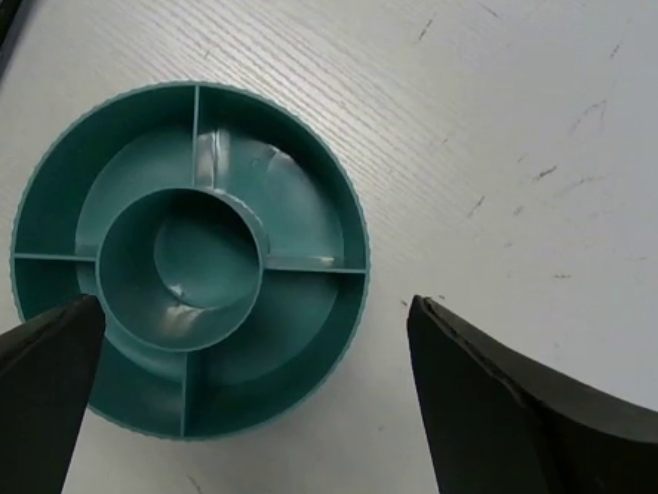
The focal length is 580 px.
Q: State the lateral offset of the teal round divided tub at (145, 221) with respect to the gripper tips. (Unit: millimeters) Roughly is fine.
A: Best guess: 52 mm to the left.
Q: Compute the distance along the gripper's forward axis from the finger tips to the teal round divided tub. (Unit: millimeters) Roughly is fine.
A: Approximately 84 mm.
